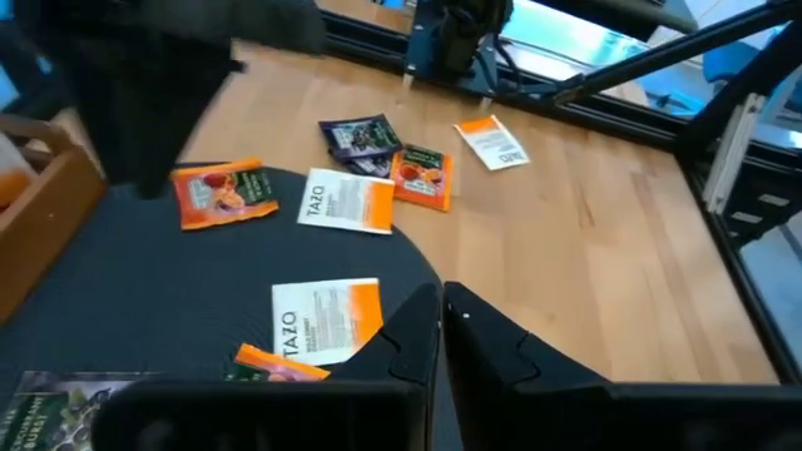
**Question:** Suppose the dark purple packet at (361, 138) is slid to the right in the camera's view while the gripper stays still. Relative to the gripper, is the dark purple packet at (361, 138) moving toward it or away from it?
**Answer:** Toward it.

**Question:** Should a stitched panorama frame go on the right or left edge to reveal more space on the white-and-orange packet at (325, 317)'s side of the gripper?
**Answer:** Left.

